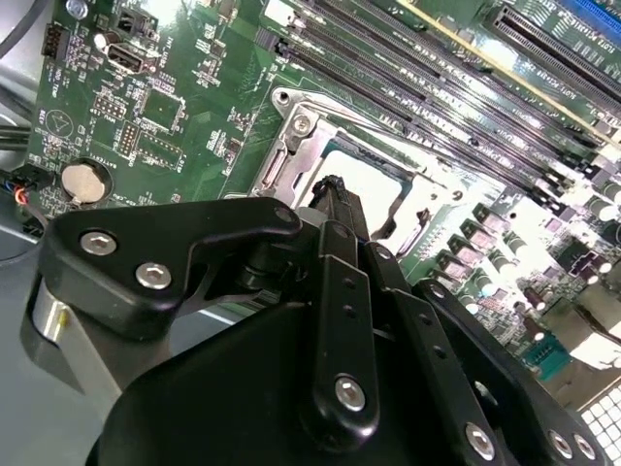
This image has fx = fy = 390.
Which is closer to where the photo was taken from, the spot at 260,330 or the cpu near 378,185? The spot at 260,330
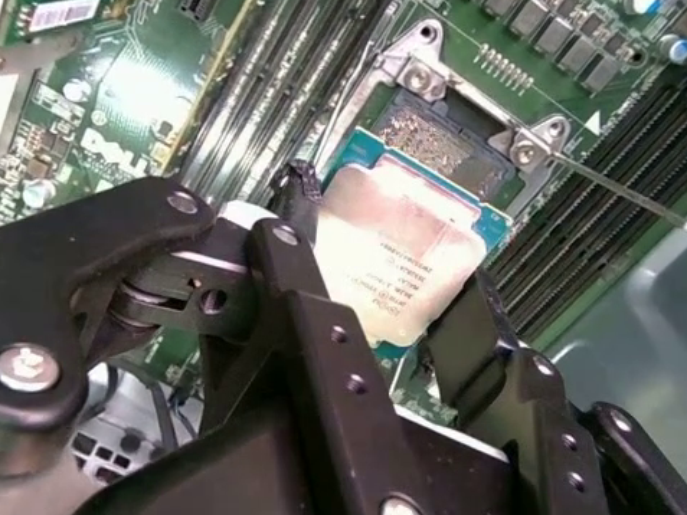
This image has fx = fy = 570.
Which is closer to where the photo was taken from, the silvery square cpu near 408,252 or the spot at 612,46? The silvery square cpu near 408,252
